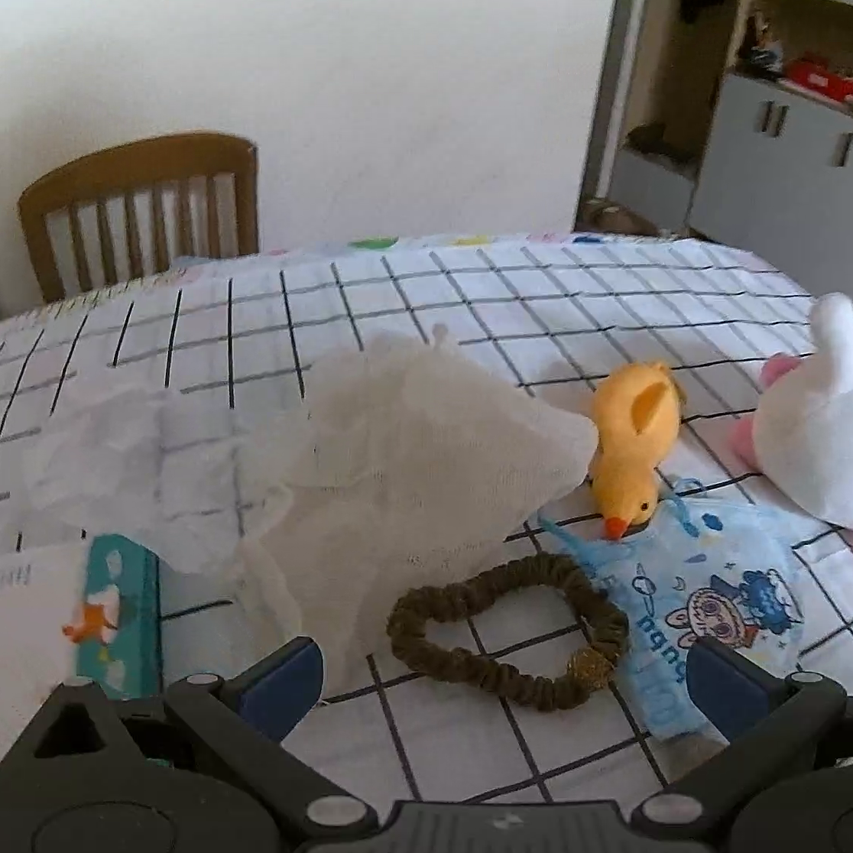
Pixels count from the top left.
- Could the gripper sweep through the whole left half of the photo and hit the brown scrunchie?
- No
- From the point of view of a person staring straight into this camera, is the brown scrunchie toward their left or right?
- Left
